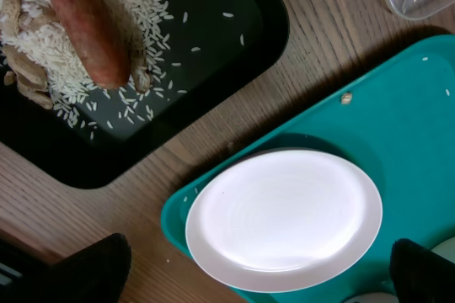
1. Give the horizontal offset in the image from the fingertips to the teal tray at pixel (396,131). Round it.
0.12 meters to the right
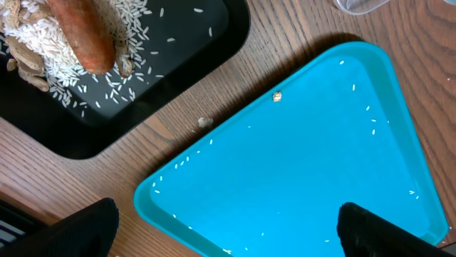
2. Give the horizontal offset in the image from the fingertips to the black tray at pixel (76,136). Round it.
0.14 meters to the left
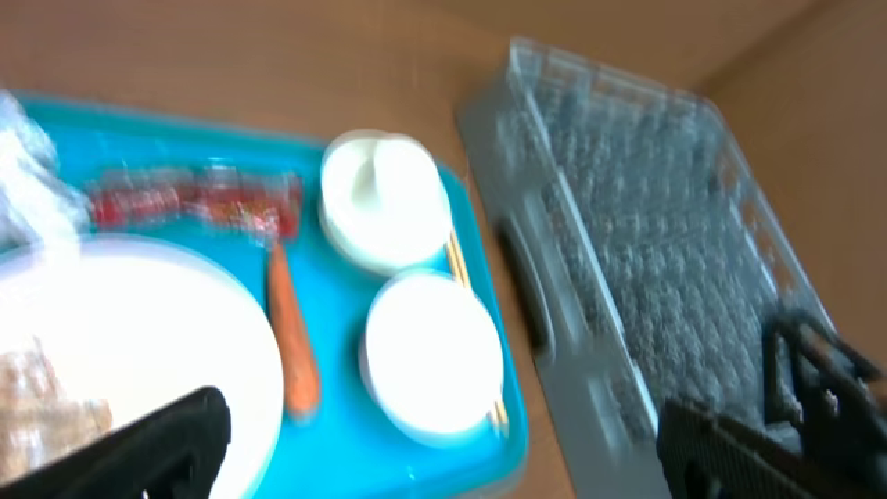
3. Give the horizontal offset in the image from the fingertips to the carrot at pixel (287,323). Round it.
0.11 meters to the left
